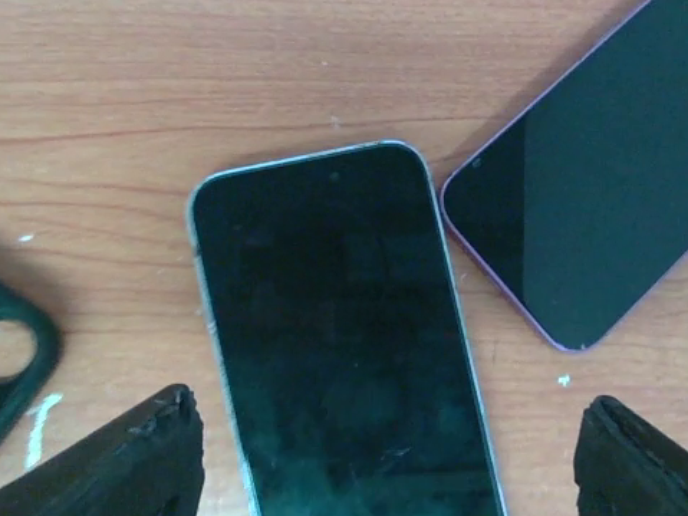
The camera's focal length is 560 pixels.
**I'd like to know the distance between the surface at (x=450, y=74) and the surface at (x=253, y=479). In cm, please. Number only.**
13.7

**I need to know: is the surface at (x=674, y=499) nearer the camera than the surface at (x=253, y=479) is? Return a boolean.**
true

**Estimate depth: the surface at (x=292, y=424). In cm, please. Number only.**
16.3

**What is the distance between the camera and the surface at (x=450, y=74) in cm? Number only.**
18.0

